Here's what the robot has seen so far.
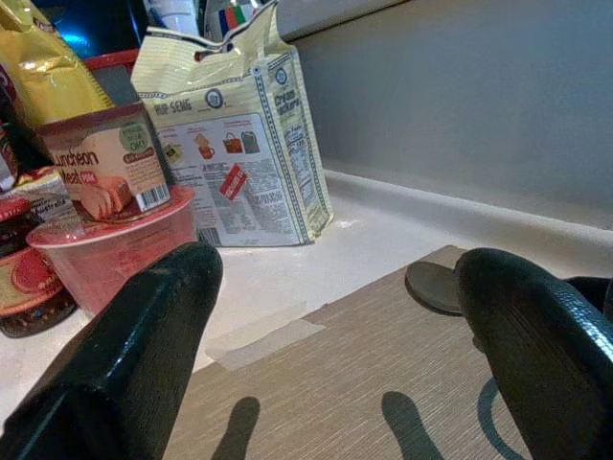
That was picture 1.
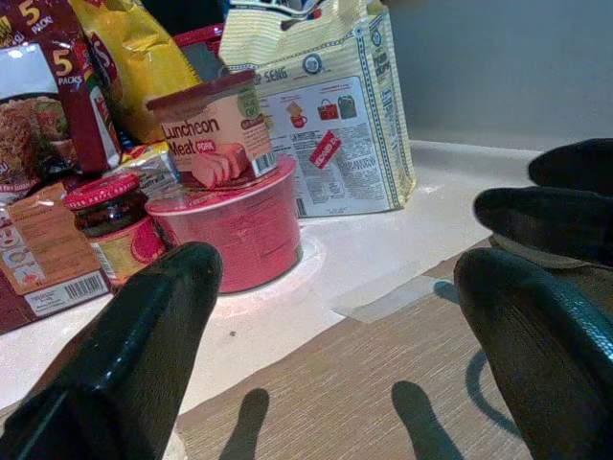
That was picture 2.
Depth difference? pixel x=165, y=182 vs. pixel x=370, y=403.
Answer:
0.18 meters
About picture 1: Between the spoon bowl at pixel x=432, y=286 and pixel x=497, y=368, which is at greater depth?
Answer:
the spoon bowl at pixel x=432, y=286
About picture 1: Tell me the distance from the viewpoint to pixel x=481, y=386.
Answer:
0.20 meters
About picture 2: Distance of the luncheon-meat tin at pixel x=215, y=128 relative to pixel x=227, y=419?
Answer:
0.19 meters
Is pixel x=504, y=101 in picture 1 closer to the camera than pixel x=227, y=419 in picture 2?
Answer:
nope
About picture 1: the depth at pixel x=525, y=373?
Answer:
0.07 meters
